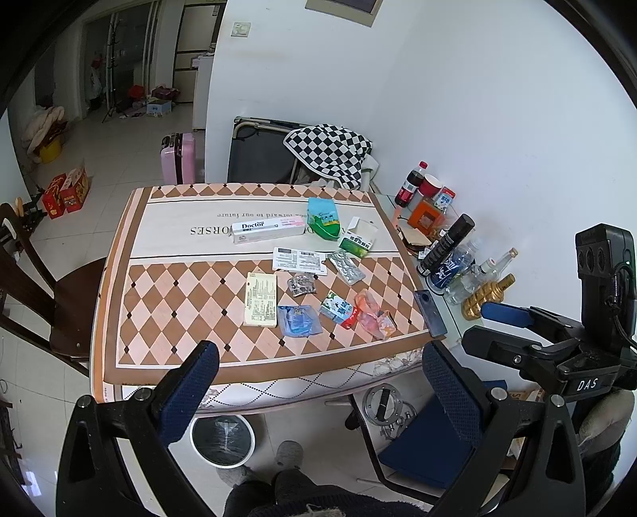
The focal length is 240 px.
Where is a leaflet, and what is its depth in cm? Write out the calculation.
Position in the image: (299, 260)
Edge pixels: (272, 258), (323, 264)
Size in the image = sqrt((323 - 272)^2 + (264 - 258)^2) = 51 px
Actual size: about 14.0 cm
Depth = focal length * actual size / size in the image = 240 * 14.0 / 51 = 65.9 cm
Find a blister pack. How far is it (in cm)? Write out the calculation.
Position in the image: (345, 267)
Edge pixels: (332, 253), (358, 281)
Size in the image = sqrt((358 - 332)^2 + (281 - 253)^2) = 38 px
Actual size: about 11.0 cm
Depth = focal length * actual size / size in the image = 240 * 11.0 / 38 = 69.5 cm
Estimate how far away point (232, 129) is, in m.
1.21
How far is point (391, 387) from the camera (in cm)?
80.6
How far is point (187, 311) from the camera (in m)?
0.49
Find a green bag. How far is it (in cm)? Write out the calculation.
Position in the image: (323, 218)
Edge pixels: (307, 218), (339, 220)
Size in the image = sqrt((339 - 307)^2 + (220 - 218)^2) = 32 px
Actual size: about 9.7 cm
Depth = focal length * actual size / size in the image = 240 * 9.7 / 32 = 72.8 cm
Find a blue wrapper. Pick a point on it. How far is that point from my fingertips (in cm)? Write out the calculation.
Where the fingertips would meet: at (319, 333), depth: about 13.1 cm
Blue wrapper: at (298, 321), depth: about 54.5 cm
Ahead = object depth - fingertip depth = 54.5 - 13.1 = 41.4 cm
Right of the fingertips: about -4.9 cm
Down from the fingertips: about 8.3 cm
Total distance = sqrt(ahead^2 + right^2 + down^2) = sqrt(41.4^2 + (-4.9)^2 + 8.3^2) = 42.5 cm
